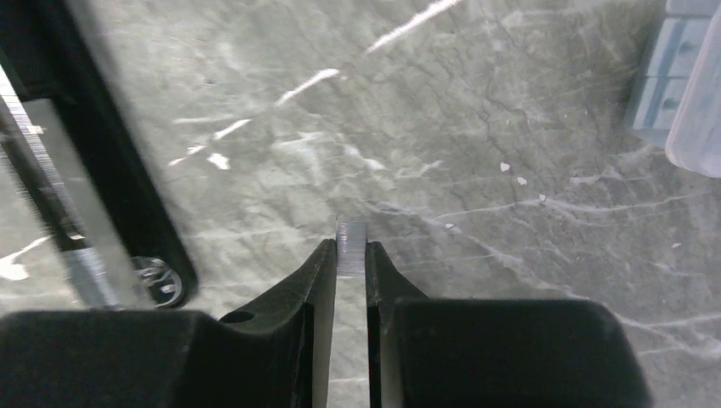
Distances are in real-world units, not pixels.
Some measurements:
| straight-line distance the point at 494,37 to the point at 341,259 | 11cm |
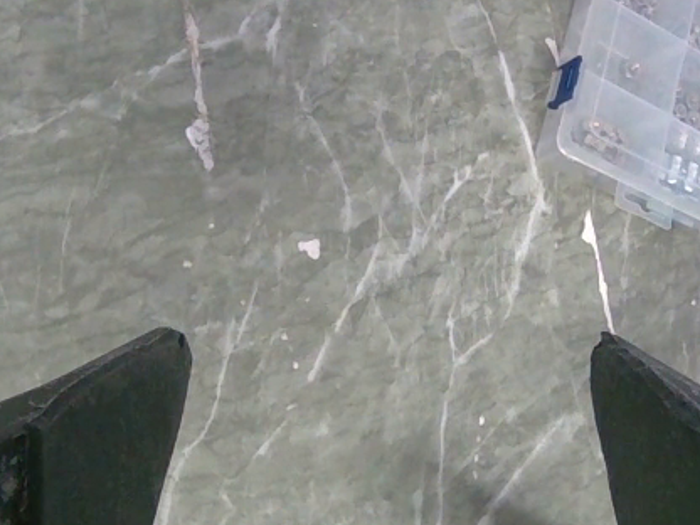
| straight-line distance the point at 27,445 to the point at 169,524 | 28cm |
